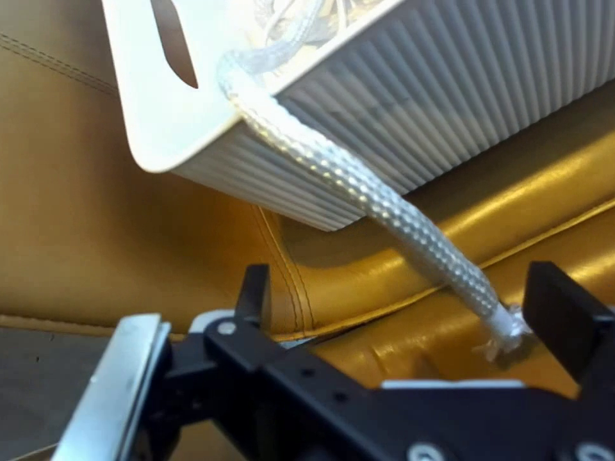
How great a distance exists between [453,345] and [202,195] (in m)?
0.187

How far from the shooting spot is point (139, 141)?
0.677 feet

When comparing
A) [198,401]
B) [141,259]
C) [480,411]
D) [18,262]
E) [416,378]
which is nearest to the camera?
[480,411]

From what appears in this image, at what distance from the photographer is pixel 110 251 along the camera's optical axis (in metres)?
0.235

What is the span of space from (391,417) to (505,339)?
0.218m

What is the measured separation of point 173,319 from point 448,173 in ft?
0.631

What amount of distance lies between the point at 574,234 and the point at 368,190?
15.3cm

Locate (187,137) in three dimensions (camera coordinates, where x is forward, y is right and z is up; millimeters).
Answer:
(213, -54, 42)

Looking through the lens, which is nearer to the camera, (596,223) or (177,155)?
(177,155)

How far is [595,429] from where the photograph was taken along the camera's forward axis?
74mm

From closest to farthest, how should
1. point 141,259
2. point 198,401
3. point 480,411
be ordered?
point 480,411, point 198,401, point 141,259

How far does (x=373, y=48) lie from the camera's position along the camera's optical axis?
0.178 meters

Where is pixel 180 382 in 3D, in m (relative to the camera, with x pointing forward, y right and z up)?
(0.107, -0.029, -0.034)

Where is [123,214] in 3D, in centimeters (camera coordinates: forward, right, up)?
(25.8, -10.0, 0.9)

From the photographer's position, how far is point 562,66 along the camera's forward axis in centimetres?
23.6

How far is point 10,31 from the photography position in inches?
11.35

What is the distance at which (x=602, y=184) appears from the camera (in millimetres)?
263

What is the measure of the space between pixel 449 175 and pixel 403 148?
0.066m

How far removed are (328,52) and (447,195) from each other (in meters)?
0.162

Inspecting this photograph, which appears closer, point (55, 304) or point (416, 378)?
point (55, 304)

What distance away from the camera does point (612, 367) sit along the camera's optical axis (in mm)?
91

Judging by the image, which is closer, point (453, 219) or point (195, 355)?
point (195, 355)

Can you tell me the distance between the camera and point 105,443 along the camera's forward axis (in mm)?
80
